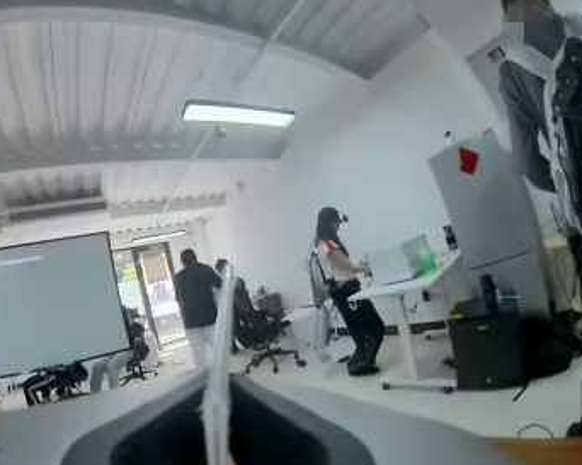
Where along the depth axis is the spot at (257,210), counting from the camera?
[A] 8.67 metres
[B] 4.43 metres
B
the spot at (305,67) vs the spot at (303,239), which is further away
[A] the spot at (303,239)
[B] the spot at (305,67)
A
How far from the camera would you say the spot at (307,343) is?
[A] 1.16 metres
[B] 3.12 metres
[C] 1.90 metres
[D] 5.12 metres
B
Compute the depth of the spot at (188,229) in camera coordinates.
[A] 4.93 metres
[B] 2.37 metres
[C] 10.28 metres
A
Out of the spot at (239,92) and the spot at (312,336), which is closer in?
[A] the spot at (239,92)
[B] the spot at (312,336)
A
